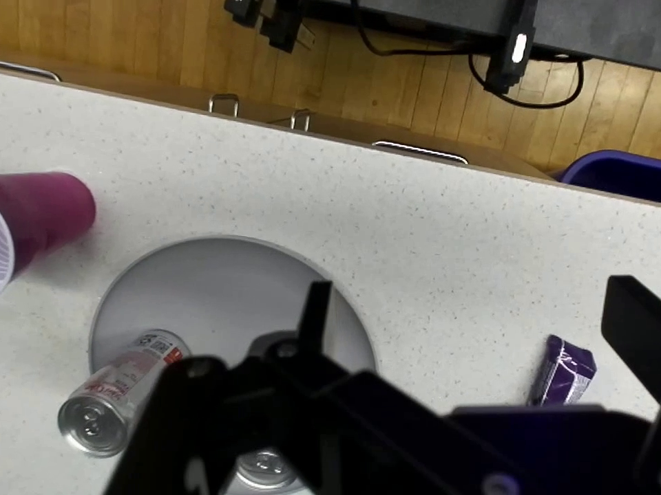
[request] what depth is the purple-wrapped bar @ 565,372 at
[m] Just the number.
[reply] 0.411
[request] Determine whether the surface at 628,252 or the surface at 40,448 is closer to the camera.
[reply] surface at 628,252
[request] Relative to the camera, is the surface at 317,339 nearer than the surface at 285,80? Reply YES or NO.
[reply] YES.
